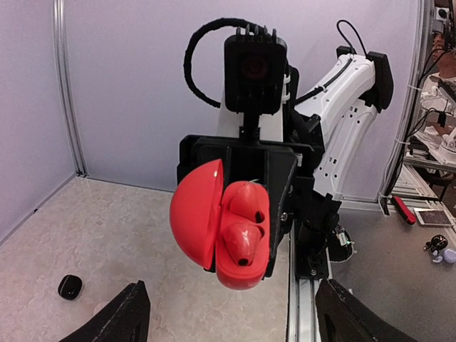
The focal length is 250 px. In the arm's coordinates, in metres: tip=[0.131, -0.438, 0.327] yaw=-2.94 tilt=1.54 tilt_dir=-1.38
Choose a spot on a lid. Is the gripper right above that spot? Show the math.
Lid: at (197, 199)
Spot straight below the gripper: (231, 295)
Gap right in the image ~ -0.013 m
Gap up in the image ~ 0.015 m
Image right, in the arm's axes = (cos(yaw), sin(yaw)) = (cos(-2.94), sin(-2.94)) = (-0.980, -0.200)
Image up, in the arm's axes = (-sin(yaw), cos(yaw)) = (0.200, -0.980)
Move = gap right * image right + gap up * image up = -0.013 * (-0.980, -0.200) + 0.015 * (0.200, -0.980) = (0.016, -0.012) m
Target = tip + move = (0.131, -0.438) + (0.016, -0.012) = (0.147, -0.450) m
Length of the move = sqrt(0.016**2 + (-0.012)**2) = 0.02000 m
Lined up (within 0.02 m)? 0.02000 >= 0.02, so no
